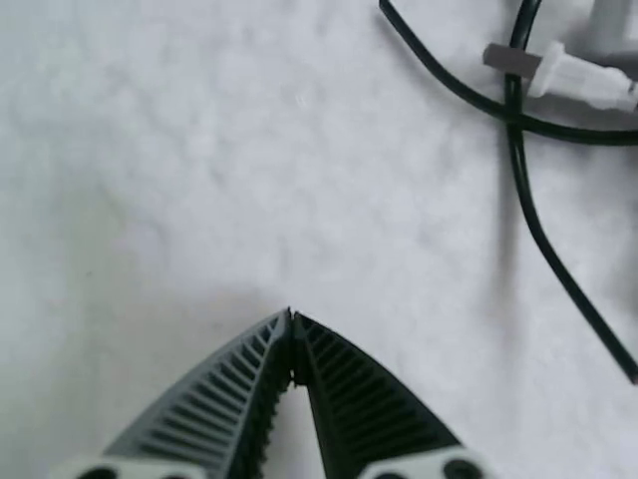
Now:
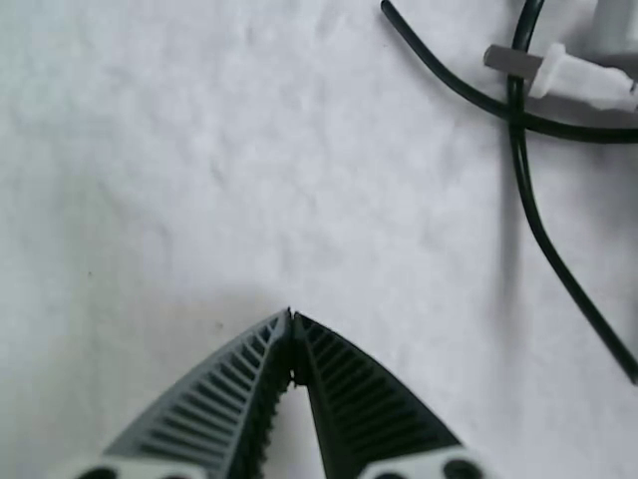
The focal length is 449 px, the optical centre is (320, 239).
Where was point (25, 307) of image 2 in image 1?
[24, 308]
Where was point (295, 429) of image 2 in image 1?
[293, 429]
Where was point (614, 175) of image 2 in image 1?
[612, 174]
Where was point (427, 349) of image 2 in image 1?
[424, 349]
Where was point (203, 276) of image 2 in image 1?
[201, 277]
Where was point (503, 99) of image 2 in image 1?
[501, 99]
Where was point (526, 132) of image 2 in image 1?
[524, 133]
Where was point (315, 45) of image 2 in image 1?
[313, 45]
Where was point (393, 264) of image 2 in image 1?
[390, 265]
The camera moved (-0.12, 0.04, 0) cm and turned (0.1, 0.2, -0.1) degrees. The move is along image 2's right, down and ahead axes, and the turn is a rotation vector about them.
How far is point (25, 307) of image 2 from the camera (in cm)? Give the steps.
In image 1: (24, 308)
Lens distortion: small
Without the rotation = (24, 308) rotated by (-0.1, -0.2, 0.1) degrees = (22, 308)
Parallax in x = 22 - 25 = -3 px, too small to triangulate
Estimated depth ≈ 15.7 cm
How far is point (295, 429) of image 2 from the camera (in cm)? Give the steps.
In image 1: (293, 429)
Lens distortion: small
Without the rotation = (293, 429) rotated by (-0.1, -0.2, 0.1) degrees = (291, 430)
Parallax in x = 291 - 295 = -4 px, too small to triangulate
Estimated depth ≈ 13.7 cm
